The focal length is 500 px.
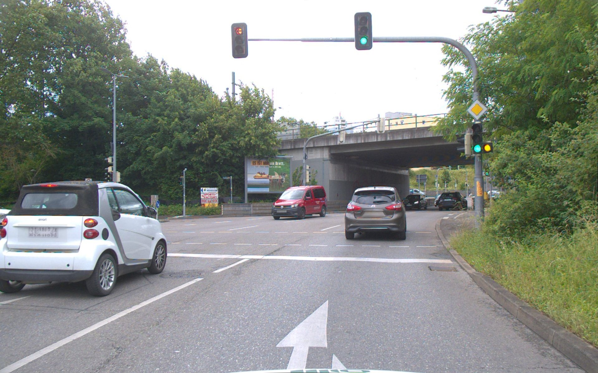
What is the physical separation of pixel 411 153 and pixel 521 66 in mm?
33760

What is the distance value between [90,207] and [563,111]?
37.1ft

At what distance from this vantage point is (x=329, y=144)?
43985mm

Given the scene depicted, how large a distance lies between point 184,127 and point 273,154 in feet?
25.2

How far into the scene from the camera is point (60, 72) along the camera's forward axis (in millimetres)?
43744

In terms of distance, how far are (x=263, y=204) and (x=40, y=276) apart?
1189 inches

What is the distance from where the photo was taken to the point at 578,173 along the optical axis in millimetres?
8582

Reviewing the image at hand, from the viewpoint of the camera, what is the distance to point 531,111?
13.8 m

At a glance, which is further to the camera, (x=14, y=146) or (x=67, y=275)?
(x=14, y=146)

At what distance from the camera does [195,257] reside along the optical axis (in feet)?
36.1

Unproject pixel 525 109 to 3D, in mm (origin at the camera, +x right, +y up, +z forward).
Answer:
(5857, 1867, 13307)

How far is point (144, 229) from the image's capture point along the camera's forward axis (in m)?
8.11

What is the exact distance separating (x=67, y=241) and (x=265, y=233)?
10597mm

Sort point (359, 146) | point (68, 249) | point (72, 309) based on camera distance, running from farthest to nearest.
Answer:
point (359, 146) > point (68, 249) > point (72, 309)

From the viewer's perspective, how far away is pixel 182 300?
22.0 ft

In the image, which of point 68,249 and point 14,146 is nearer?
point 68,249

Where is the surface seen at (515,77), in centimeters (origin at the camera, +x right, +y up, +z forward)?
(550, 262, 1308)

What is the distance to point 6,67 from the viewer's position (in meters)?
38.1

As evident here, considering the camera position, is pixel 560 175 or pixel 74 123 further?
pixel 74 123

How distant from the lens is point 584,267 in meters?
6.46

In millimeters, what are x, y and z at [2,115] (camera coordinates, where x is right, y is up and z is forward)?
(-24703, 5344, 41238)

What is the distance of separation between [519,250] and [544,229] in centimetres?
139

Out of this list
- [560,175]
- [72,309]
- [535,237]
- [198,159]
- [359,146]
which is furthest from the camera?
[359,146]
